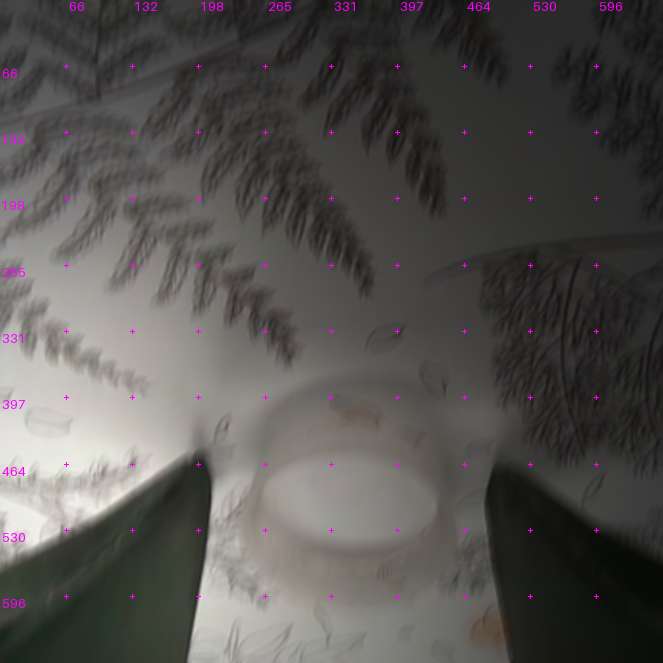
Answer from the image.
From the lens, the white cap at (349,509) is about 155 millimeters away.
